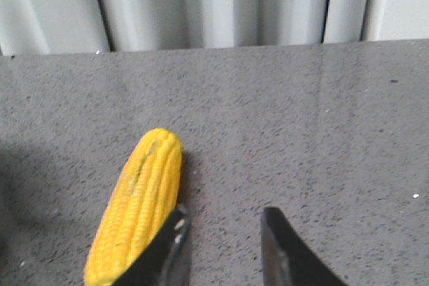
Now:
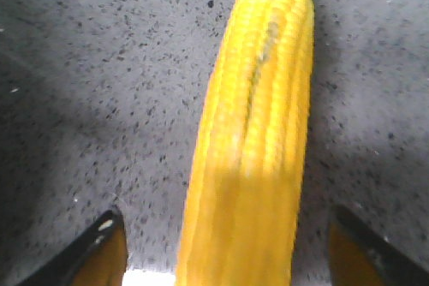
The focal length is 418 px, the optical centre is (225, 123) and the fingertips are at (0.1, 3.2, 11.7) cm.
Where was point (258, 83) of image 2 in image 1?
[145, 162]
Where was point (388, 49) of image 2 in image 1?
[227, 172]
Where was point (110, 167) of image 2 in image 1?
[50, 244]
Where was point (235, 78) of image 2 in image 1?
[133, 163]
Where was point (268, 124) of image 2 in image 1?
[149, 177]
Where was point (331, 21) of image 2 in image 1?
[196, 163]
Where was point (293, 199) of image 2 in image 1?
[163, 209]
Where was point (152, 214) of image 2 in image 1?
[76, 267]
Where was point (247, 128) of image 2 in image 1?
[137, 178]
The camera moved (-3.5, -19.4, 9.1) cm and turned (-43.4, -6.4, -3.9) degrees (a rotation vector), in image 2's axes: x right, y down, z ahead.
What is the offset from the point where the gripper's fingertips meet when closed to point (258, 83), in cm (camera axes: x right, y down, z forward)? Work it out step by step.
In image 1: (145, 162)
Lens distortion: small
With the camera's turn undone = (145, 162) rotated by (43.4, 6.4, 3.9) degrees = (190, -208)
Shift in y = -208 - 83 = -291 px
Pixels from centre = -208 - 123 = -331 px
Depth = (focal length · move down - pixels from centre · move ahead) / shift = (418 · (-19.4) - (-331) · 9.1) / (-291) = (-8109.2 - (-3012.1)) / (-291) = -5097.1 / (-291) = 17.5 cm
Right of the camera = (x - centre x) · depth / focal length = (258 - 225) · 17.5 / 418 = 1.4 cm
Down from the camera = (y - centre y) · depth / focal length = (83 - 123) · 17.5 / 418 = -1.7 cm
From the fingertips = (right, down, depth) - fingertips = (1.4, -1.7, 17.5) - (0.1, 3.2, 11.7) = (1.3, -4.9, 5.8) cm
Is that point where the fingertips would close? no
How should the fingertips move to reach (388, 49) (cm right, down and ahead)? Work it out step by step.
In image 1: (227, 172)
Lens distortion: small
With the camera's turn undone = (227, 172) rotated by (43.4, 6.4, 3.9) degrees = (292, -188)
Shift in y = -188 - 49 = -237 px
Pixels from centre = -188 - 123 = -311 px
Depth = (focal length · move down - pixels from centre · move ahead) / shift = (418 · (-19.4) - (-311) · 9.1) / (-237) = (-8109.2 - (-2830.1)) / (-237) = -5279.1 / (-237) = 22.3 cm
Right of the camera = (x - centre x) · depth / focal length = (388 - 225) · 22.3 / 418 = 8.7 cm
Down from the camera = (y - centre y) · depth / focal length = (49 - 123) · 22.3 / 418 = -3.9 cm
From the fingertips = (right, down, depth) - fingertips = (8.7, -3.9, 22.3) - (0.1, 3.2, 11.7) = (8.6, -7.1, 10.6) cm
Is that point where the fingertips would close? no
